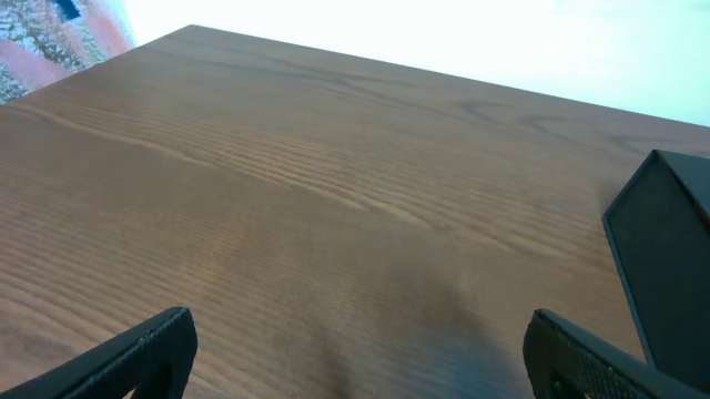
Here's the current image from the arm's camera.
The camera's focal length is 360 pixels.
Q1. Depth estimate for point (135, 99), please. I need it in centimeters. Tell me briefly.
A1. From the viewpoint of this photo, point (135, 99) is 45.3 cm away.

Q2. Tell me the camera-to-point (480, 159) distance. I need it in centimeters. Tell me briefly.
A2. Along the camera's viewing axis, point (480, 159) is 41.0 cm out.

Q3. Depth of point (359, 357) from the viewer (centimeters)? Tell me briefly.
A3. Relative to the camera, point (359, 357) sits at a depth of 23.3 cm.

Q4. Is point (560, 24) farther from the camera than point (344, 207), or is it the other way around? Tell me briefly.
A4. Comparing point (344, 207) and point (560, 24), the more distant object is point (560, 24).

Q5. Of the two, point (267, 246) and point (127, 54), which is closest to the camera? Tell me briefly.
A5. Of point (267, 246) and point (127, 54), nearest the camera position is point (267, 246).

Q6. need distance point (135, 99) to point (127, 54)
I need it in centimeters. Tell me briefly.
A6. A string stretched from point (135, 99) to point (127, 54) would measure 15.4 cm.

